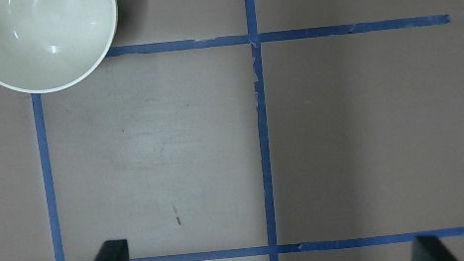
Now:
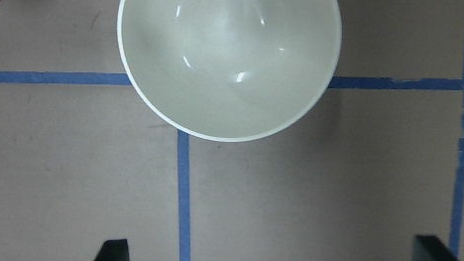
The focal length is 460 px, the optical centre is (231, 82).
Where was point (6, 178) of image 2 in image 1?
out of view
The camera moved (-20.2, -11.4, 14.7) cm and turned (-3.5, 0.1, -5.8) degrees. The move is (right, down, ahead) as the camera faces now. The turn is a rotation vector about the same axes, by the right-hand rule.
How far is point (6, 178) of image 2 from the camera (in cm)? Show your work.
Same point in image 1: out of view, so can't triangulate
Estimated depth ≈ 35.6 cm
